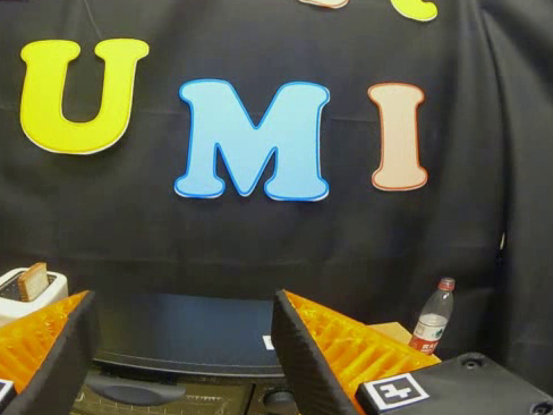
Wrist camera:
Which of the two, pixel 94,174 or the black box-shaped toaster oven at 186,378, is further from the camera?
pixel 94,174

The red cap — depth? No need to be exact. Spell it out.
sixty-three centimetres

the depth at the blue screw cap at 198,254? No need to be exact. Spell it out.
not visible

What's the depth of pixel 469,324 in this frame? No need to be exact. Spell it out.
ninety-nine centimetres

